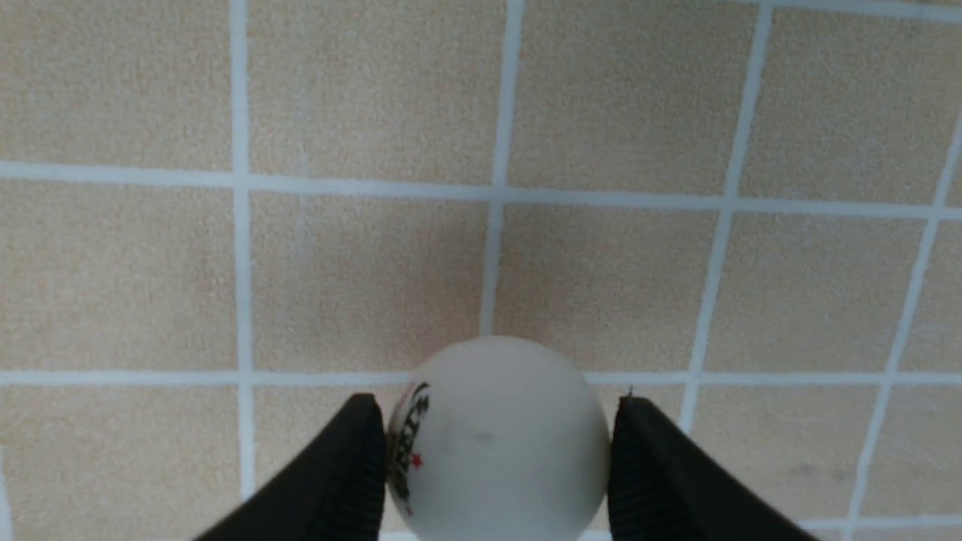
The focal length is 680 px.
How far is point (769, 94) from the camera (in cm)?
13.5
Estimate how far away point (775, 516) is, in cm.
8.0
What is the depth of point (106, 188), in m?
0.122
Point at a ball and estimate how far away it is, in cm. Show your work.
Location: (499, 440)
Edges: (388, 438), (609, 438)
Span in the image = 609 - 388 = 221 px
Actual span ≈ 3.6 cm
Depth = focal length * actual span / span in the image = 680 * 3.6 / 221 = 11.1 cm
